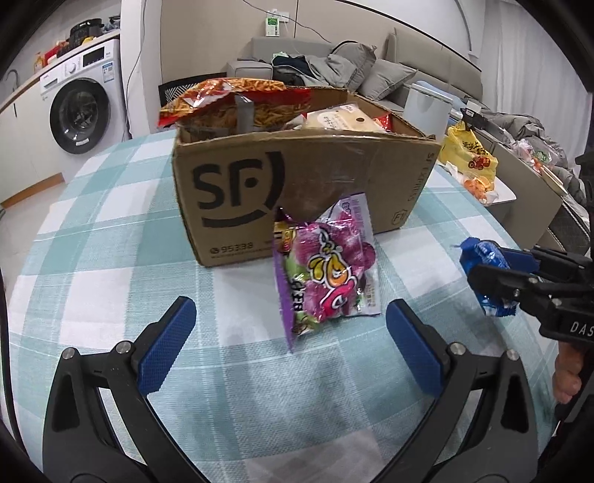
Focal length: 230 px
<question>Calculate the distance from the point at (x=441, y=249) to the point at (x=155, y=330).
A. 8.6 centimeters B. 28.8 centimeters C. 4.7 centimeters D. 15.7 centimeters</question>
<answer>B. 28.8 centimeters</answer>
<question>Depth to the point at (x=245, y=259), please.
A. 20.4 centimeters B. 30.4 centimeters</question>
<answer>A. 20.4 centimeters</answer>
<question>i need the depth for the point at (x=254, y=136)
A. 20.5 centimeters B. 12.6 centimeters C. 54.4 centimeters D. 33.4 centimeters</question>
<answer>B. 12.6 centimeters</answer>
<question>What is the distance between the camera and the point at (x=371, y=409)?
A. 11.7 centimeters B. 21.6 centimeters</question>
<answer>A. 11.7 centimeters</answer>
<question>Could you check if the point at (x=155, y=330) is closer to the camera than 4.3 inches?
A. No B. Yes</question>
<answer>B. Yes</answer>
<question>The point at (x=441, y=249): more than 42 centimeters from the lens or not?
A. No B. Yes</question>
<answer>A. No</answer>
